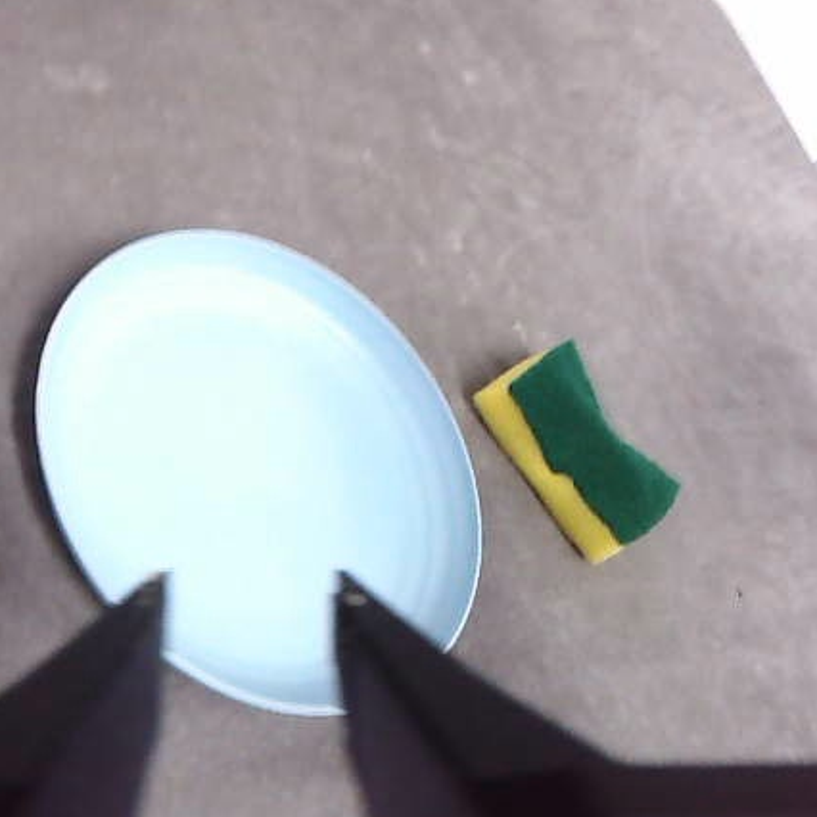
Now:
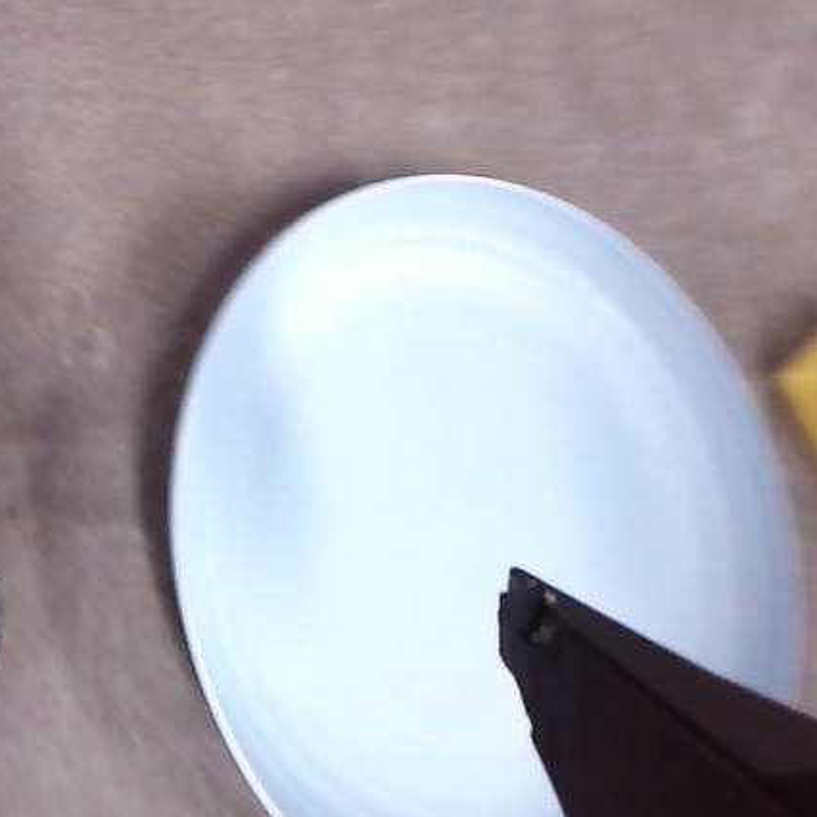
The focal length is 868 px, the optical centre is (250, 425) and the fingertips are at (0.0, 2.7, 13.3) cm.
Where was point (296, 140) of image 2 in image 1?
[126, 219]
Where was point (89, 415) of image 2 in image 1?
out of view
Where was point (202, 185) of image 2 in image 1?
[61, 236]
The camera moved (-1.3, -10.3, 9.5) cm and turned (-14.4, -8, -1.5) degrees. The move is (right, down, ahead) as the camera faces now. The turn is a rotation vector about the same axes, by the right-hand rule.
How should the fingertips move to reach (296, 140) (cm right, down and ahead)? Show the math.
Match in image 1: (126, 219)
Lens distortion: small
Without the rotation = (126, 219) rotated by (14.4, 8, 1.5) degrees = (251, -30)
Shift in y = -30 - 140 = -170 px
Pixels from centre = -30 - 425 = -455 px
Depth = (focal length × move down - pixels from centre × move ahead) / shift = (868 × (-10.3) - (-455) × 9.5) / (-170) = (-8940.4 - (-4322.5)) / (-170) = -4617.9 / (-170) = 27.2 cm
Right of the camera = (x - centre x) × depth / focal length = (296 - 250) × 27.2 / 868 = 1.4 cm
Down from the camera = (y - centre y) × depth / focal length = (140 - 425) × 27.2 / 868 = -8.9 cm
From the fingertips = (right, down, depth) - fingertips = (1.4, -8.9, 27.2) - (0.0, 2.7, 13.3) = (1.4, -11.6, 13.9) cm
Between the fingers? no
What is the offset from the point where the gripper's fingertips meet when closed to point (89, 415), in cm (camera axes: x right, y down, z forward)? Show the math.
Match in image 1: out of view, so can't triangulate
Estimated depth ≈ 22.4 cm
Right of the camera = (x - centre x) × depth / focal length = (89 - 250) × 22.4 / 868 = -4.2 cm
Down from the camera = (y - centre y) × depth / focal length = (415 - 425) × 22.4 / 868 = -0.3 cm
From the fingertips = (right, down, depth) - fingertips = (-4.2, -0.3, 22.4) - (0.0, 2.7, 13.3) = (-4.2, -3.0, 9.1) cm
Between the fingers? no
